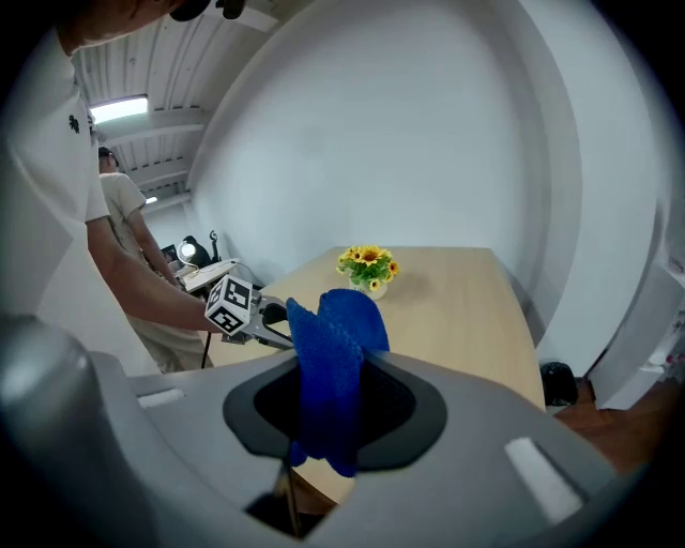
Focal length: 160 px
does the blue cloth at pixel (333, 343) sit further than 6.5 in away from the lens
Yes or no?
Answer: no
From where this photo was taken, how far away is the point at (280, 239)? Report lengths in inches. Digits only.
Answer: 56.3
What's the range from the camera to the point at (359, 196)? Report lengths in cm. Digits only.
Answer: 88.0
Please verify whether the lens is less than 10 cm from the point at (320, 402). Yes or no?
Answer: yes
